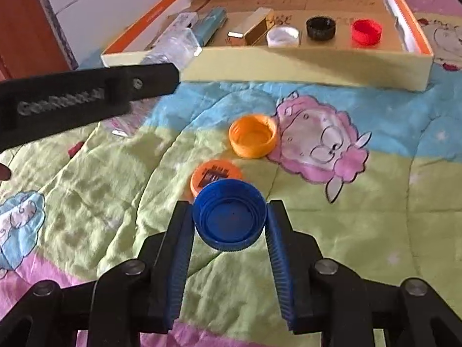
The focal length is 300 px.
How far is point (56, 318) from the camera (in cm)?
5.6
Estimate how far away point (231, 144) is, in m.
0.205
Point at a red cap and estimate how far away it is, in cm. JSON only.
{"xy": [366, 32], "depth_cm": 27.4}
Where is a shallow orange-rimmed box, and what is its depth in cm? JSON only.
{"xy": [312, 63], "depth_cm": 22.4}
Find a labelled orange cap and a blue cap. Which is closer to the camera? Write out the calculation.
Labelled orange cap: pixel (208, 172), depth ≈ 17.5 cm
Blue cap: pixel (230, 210), depth ≈ 12.3 cm
Depths: 12.3 < 17.5
Closer to the camera: blue cap
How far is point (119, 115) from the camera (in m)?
0.105
